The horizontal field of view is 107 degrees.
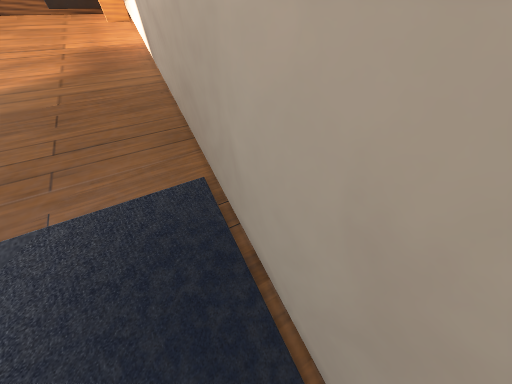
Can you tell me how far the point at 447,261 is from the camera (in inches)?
6.78

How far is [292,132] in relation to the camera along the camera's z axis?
30.9 cm

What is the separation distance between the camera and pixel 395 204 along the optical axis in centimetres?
19.7

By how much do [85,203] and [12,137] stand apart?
76.7 centimetres

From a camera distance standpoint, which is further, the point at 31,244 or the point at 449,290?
the point at 31,244

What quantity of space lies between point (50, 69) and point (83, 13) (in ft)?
5.879

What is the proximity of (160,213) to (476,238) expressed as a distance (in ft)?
3.167

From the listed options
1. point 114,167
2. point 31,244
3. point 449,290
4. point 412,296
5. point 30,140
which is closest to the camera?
point 449,290

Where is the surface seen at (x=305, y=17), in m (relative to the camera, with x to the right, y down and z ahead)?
(0.056, -0.199, 0.216)

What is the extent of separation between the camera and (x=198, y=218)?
886mm

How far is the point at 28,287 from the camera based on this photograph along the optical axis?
2.208 ft

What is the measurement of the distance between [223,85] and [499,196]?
1.753 ft

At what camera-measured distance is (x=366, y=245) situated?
0.825 feet

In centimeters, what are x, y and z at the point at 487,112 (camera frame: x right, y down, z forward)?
(14.9, -5.1, 12.2)

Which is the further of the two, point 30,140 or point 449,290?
point 30,140

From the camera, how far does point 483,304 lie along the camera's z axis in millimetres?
159

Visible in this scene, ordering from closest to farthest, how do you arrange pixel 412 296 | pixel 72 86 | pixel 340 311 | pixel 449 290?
pixel 449 290
pixel 412 296
pixel 340 311
pixel 72 86

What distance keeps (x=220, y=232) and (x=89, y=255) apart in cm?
51.6

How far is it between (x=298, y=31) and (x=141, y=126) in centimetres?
135.3

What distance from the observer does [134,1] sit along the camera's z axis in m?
1.661

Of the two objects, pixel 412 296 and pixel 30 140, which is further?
pixel 30 140

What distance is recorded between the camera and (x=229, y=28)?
374mm

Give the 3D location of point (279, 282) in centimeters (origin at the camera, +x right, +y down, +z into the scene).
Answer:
(8.3, 31.9, 66.7)
